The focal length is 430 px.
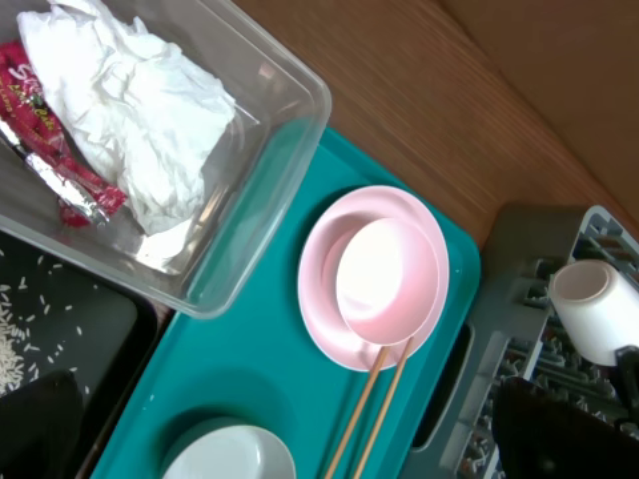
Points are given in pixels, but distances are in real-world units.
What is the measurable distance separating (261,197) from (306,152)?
0.055m

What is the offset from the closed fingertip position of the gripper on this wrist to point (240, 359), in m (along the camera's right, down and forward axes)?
(-0.065, 0.076, 0.298)

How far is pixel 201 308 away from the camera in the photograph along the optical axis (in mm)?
278

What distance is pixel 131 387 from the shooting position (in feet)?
1.122

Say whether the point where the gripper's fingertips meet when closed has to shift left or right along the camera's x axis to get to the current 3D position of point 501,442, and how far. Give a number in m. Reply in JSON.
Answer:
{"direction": "right", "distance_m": 0.047}

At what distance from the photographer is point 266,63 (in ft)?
0.976

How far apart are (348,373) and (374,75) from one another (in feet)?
1.019

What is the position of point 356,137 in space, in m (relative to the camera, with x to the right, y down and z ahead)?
(0.037, -0.104, 0.446)

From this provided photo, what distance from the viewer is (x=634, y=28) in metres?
0.424

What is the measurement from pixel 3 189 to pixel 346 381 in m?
0.352

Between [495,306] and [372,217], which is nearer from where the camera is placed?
[372,217]

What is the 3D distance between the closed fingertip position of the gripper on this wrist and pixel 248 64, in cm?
27.5

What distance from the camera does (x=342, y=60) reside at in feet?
1.418

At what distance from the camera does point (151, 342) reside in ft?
1.139

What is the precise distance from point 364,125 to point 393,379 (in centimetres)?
26.7

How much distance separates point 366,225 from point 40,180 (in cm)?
28.1

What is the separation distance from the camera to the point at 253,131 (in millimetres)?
378

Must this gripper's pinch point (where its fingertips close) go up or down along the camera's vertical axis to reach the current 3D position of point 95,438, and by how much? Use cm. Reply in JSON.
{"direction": "down", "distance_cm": 12.5}

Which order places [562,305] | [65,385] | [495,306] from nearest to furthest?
[65,385], [562,305], [495,306]

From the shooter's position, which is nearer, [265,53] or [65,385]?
[65,385]

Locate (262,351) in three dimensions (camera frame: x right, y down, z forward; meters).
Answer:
(-0.053, 0.105, 0.403)

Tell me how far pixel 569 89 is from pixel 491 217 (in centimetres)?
17.0

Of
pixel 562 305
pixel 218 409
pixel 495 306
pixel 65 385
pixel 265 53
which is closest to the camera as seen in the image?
pixel 65 385

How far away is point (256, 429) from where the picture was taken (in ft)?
1.205

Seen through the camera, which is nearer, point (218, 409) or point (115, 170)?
point (115, 170)

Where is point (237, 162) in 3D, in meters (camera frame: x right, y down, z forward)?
(-0.072, -0.067, 0.376)

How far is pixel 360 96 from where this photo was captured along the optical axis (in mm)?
445
